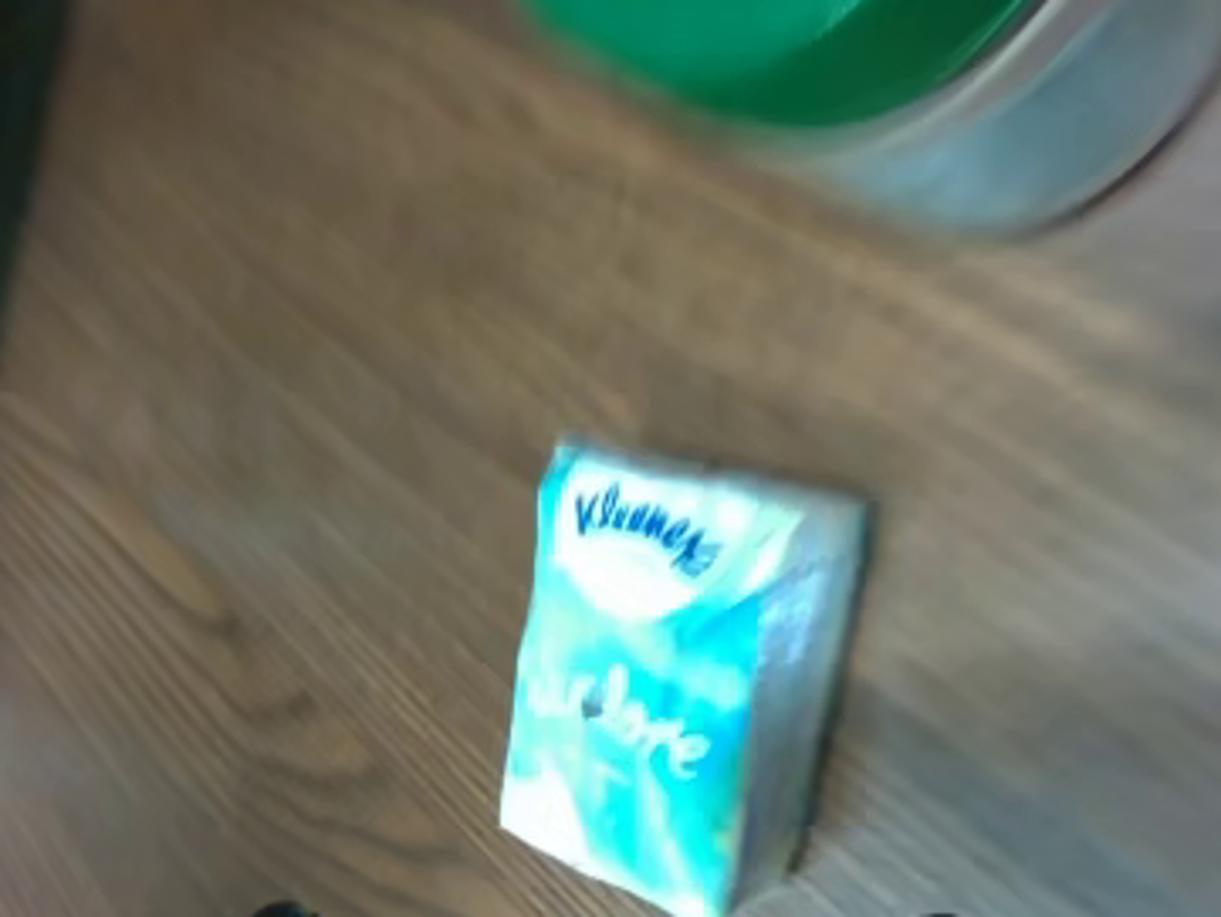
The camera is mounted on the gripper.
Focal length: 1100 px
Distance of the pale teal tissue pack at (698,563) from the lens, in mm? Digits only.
176
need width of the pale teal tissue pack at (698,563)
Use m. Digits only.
0.055
